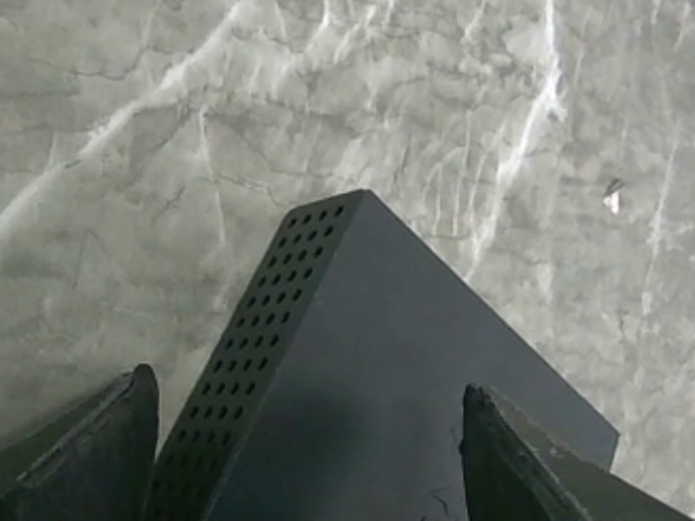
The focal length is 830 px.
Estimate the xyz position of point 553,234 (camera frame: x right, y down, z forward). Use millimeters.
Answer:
(60, -7, 243)

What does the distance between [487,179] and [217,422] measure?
11.4 centimetres

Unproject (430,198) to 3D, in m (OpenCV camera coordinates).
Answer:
(0.021, -0.015, 0.212)

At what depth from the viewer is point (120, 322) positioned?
153 millimetres

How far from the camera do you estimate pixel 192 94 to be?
0.558 feet

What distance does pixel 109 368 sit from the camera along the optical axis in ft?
0.494

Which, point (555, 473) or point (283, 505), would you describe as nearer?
point (555, 473)

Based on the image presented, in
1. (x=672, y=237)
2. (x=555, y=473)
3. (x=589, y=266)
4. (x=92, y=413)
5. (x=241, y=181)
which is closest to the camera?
(x=555, y=473)

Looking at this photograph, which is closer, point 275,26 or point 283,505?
point 283,505

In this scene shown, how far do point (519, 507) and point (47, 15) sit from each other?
0.387 ft

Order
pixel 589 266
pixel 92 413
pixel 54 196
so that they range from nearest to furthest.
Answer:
1. pixel 92 413
2. pixel 54 196
3. pixel 589 266

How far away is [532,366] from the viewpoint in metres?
0.189

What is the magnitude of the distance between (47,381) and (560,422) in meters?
0.115

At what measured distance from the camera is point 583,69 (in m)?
0.265

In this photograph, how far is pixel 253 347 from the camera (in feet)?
0.506

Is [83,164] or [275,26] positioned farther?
[275,26]

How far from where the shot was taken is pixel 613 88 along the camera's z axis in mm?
275

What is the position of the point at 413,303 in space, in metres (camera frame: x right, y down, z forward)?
(0.013, 0.009, 0.170)

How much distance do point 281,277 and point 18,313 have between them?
0.050m

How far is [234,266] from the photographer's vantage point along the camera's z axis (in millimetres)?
171

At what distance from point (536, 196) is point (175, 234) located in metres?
0.118

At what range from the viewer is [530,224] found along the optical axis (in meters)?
0.237

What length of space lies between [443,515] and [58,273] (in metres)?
0.088
